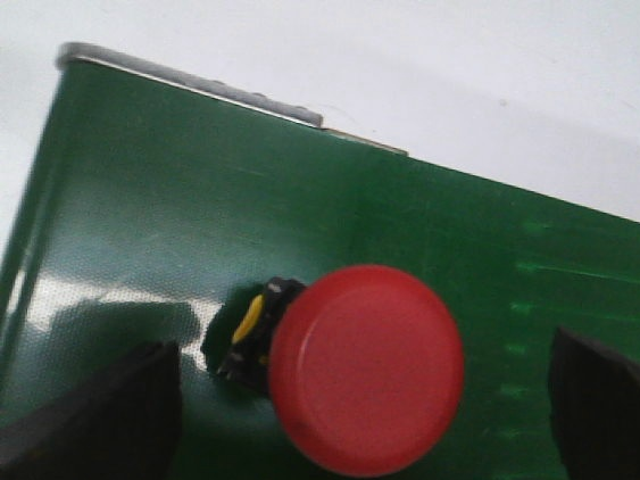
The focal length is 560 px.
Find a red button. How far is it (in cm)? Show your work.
Pixel: (366, 369)
Edge pixels: (365, 265), (365, 477)
Span in the image = 477 - 265 = 212 px
Real span ≈ 4.1 cm
Distance = focal length · real span / span in the image = 560 · 4.1 / 212 = 10.8 cm
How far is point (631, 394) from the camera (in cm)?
8.2
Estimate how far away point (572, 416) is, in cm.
9.8
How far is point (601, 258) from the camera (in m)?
0.215
